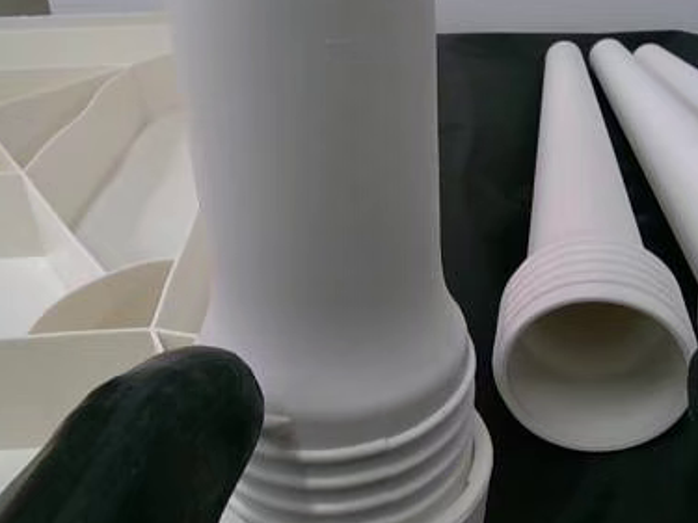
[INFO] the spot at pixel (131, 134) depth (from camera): 0.38 m.
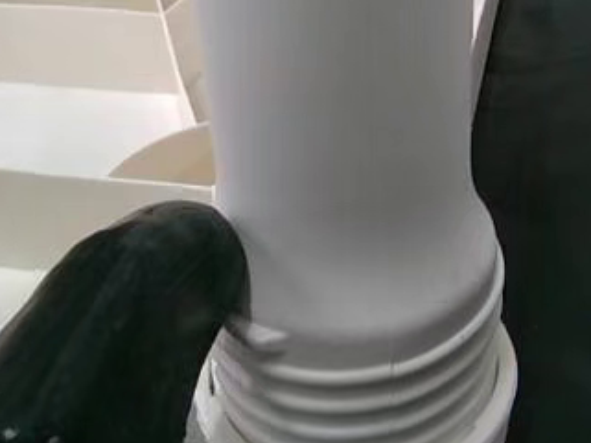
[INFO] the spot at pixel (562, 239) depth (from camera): 0.20 m.
